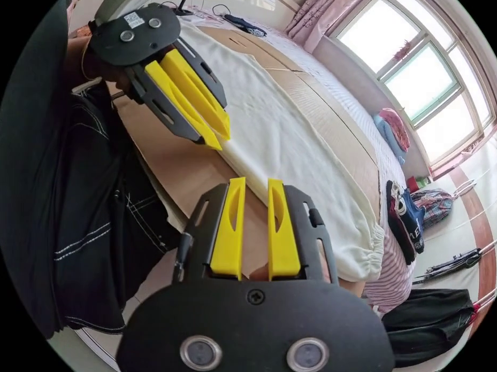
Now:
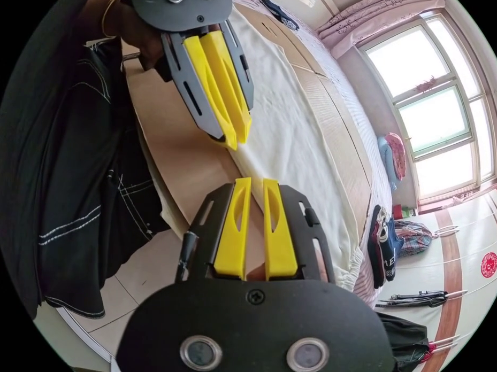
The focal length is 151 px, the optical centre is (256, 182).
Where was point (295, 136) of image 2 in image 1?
[282, 130]
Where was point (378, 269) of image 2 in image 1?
[405, 243]
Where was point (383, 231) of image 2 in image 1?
[400, 204]
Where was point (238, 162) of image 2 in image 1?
[230, 162]
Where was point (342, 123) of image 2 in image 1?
[330, 110]
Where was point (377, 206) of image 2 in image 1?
[388, 182]
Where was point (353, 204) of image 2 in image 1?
[361, 183]
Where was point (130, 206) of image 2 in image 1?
[141, 220]
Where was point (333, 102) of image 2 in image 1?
[316, 93]
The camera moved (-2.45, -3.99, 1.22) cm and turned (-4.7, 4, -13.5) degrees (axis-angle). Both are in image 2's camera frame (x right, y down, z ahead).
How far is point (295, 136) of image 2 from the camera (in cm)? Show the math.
Match in image 1: (282, 130)
Lens distortion: small
Without the rotation = (282, 130) rotated by (4.7, -4, 13.5) degrees = (285, 123)
Parallax in y = 123 - 136 = -13 px
Pixels from centre = 123 - 182 = -59 px
Depth = (focal length * move down - pixels from centre * move ahead) / parallax = (151 * (-3.99) - (-59) * 1.22) / (-13) = (-602.49 - (-71.98)) / (-13) = -530.51 / (-13) = 40.8 cm
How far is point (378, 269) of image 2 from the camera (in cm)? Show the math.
Match in image 1: (405, 243)
Lens distortion: too large to triangulate
Estimated depth ≈ 73.7 cm
